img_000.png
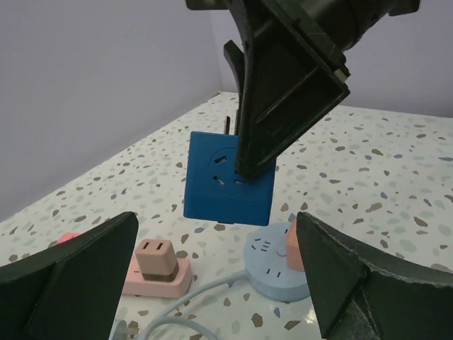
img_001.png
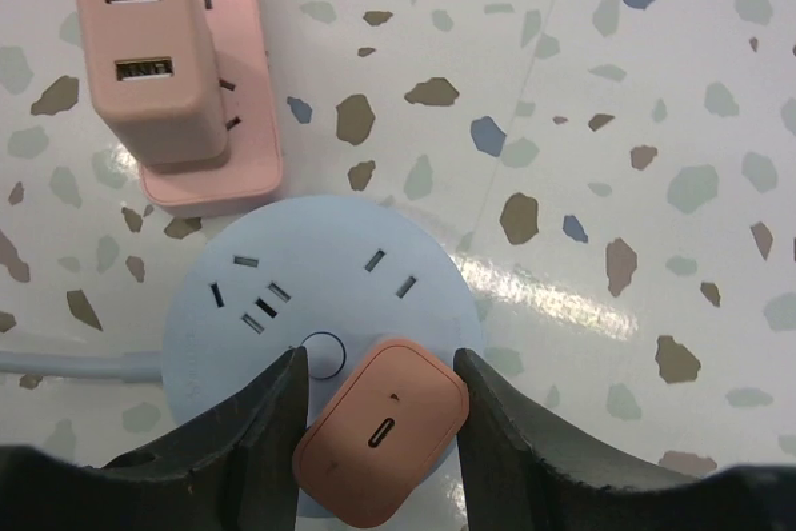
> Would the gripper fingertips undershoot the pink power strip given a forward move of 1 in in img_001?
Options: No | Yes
Yes
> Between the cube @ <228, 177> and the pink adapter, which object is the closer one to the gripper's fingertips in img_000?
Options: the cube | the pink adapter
the cube
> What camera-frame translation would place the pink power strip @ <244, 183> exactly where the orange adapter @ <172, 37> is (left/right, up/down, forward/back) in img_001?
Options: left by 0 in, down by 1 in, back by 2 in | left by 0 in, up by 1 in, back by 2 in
left by 0 in, up by 1 in, back by 2 in
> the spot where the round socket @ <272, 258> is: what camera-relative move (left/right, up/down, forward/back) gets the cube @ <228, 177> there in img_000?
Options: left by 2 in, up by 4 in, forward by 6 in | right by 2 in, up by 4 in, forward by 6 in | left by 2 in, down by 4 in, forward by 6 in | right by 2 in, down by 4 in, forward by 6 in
right by 2 in, down by 4 in, forward by 6 in
